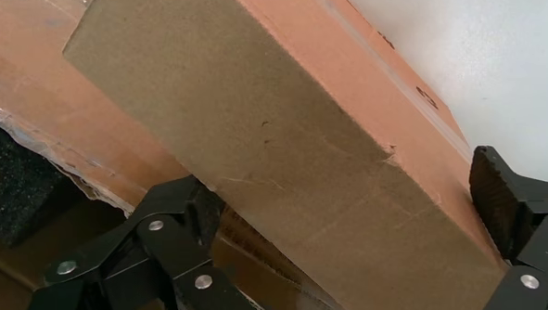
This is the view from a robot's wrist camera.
the depth at the small cardboard box at (294, 125)? -> It's 11.7 cm away.
The spot at pixel (303, 90) nearer to the lens than the spot at pixel (62, 174)? -> yes
The spot at pixel (27, 214) vs the spot at pixel (229, 69): is the first one nearer the camera? -> no
